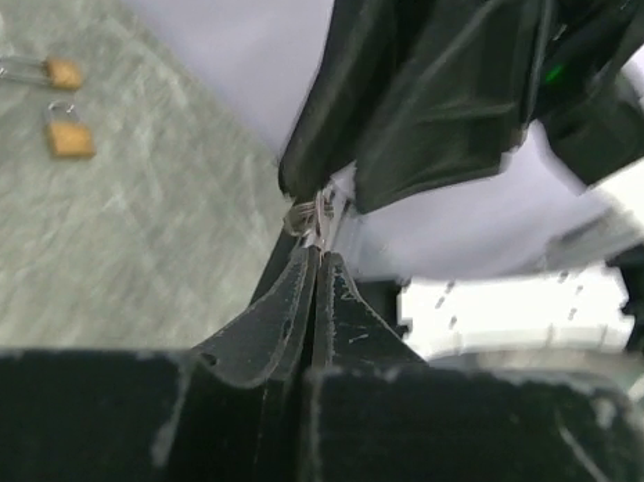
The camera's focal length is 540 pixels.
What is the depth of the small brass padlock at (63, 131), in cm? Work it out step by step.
Physical size ≈ 3.5 cm
Opposite edges: (47, 134), (87, 127)
Size in the image = sqrt((87 - 47)^2 + (134 - 127)^2) = 41 px
Depth = focal length * physical size / size in the image = 540 * 3.5 / 41 = 46.1 cm
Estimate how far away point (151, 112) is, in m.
0.591
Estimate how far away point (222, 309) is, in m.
0.544
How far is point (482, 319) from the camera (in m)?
0.470
